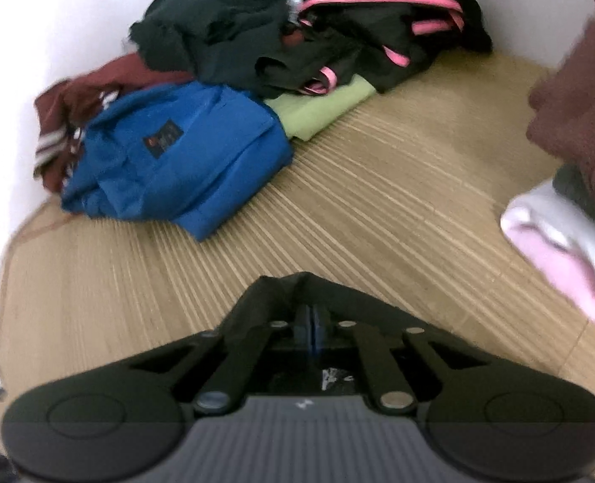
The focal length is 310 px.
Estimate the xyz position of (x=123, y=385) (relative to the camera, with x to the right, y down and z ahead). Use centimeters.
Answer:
(-4.0, 3.2, 5.8)

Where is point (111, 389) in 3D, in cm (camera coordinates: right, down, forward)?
(-4.3, 3.3, 5.6)

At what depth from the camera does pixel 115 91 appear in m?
0.342

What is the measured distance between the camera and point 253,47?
302mm

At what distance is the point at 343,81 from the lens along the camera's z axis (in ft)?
0.922

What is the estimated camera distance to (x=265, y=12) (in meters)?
0.305

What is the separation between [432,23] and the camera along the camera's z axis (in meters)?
0.256

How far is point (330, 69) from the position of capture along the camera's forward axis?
27.3 centimetres

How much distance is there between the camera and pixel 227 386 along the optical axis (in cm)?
6.1

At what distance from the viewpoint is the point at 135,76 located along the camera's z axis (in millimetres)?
340
